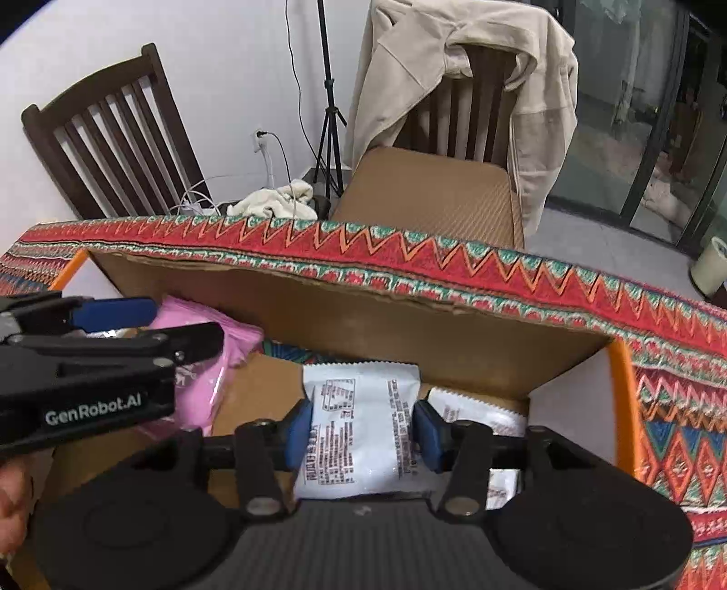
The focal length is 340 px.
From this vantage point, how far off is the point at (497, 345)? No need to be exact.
14 cm
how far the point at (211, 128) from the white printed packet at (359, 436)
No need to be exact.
110 cm
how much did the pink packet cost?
can't tell from the photo
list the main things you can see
cardboard box, white and pink packets, grippers, chairs, jacket, tripod, patterned tablecloth
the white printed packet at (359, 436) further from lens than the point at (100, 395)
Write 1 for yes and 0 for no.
1
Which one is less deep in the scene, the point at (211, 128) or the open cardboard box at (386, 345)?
the open cardboard box at (386, 345)
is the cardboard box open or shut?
open
